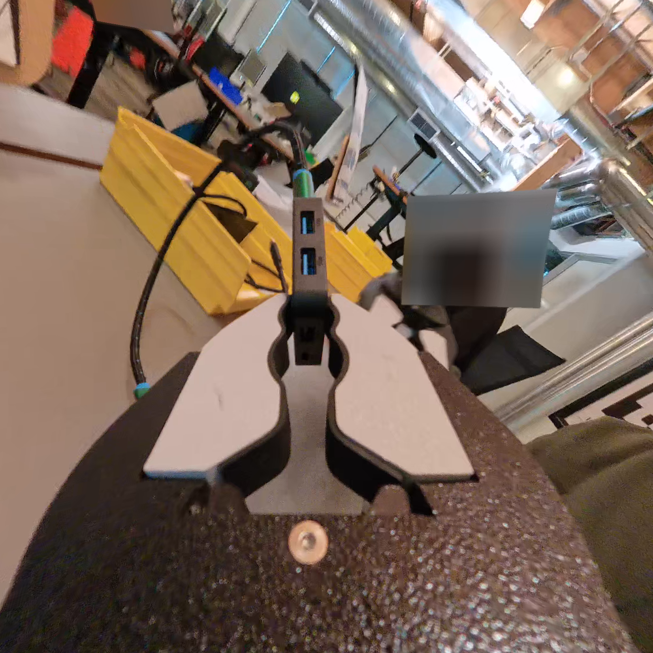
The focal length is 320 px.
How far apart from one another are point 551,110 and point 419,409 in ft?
13.334

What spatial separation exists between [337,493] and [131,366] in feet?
0.849

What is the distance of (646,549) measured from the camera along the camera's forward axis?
11.02 inches

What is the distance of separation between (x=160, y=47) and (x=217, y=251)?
234.1 cm

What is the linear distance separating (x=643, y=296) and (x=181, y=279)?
4.614 metres

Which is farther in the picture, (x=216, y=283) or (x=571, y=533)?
(x=216, y=283)

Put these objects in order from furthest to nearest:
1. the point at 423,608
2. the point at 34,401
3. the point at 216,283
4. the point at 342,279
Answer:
the point at 342,279 > the point at 216,283 > the point at 34,401 > the point at 423,608

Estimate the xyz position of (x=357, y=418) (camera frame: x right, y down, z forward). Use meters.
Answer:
(0.007, 0.021, 0.075)

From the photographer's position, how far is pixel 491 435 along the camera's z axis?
7.2 centimetres

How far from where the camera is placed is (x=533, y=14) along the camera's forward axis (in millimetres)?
2976

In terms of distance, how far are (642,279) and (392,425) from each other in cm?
469.2

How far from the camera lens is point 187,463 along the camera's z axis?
0.207ft

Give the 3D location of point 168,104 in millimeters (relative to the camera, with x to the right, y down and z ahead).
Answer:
(-1447, -2038, 2827)

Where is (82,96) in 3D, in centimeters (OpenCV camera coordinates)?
(-150.6, -142.0, 187.4)

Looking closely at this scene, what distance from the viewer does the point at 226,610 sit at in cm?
4.2

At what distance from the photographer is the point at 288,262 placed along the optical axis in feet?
1.871

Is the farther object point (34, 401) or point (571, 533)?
point (34, 401)

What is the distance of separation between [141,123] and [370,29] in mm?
6411

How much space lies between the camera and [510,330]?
4.845 feet

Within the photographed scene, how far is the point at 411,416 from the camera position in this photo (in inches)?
2.99

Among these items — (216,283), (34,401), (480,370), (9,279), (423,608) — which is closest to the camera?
(423,608)

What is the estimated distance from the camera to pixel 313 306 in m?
0.117
